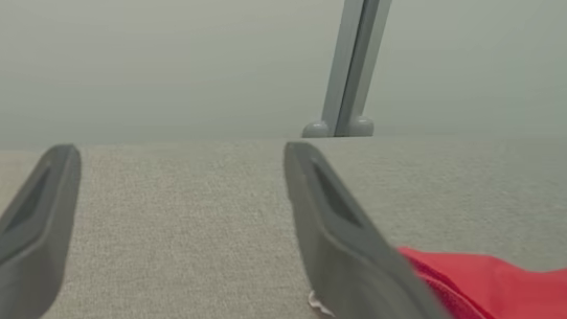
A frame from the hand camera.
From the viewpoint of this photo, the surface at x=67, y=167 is 92 millimetres away.
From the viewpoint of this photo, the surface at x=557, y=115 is 950 millimetres away.
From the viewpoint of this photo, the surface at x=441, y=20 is 784 millimetres away.
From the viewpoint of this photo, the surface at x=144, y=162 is 393 millimetres away.
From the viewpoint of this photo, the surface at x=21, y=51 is 585 millimetres away.
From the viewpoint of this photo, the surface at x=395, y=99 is 825 millimetres away.
